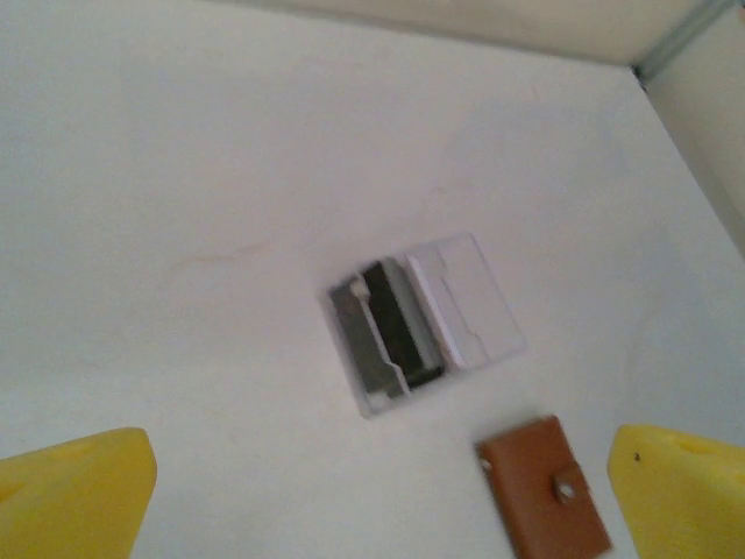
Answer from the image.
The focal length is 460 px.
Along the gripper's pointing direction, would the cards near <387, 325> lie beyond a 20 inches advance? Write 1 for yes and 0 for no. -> 0
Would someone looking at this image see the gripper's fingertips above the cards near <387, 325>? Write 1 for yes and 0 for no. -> 0
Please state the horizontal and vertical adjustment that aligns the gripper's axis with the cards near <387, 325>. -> 0.3 inches to the right, 4.0 inches down
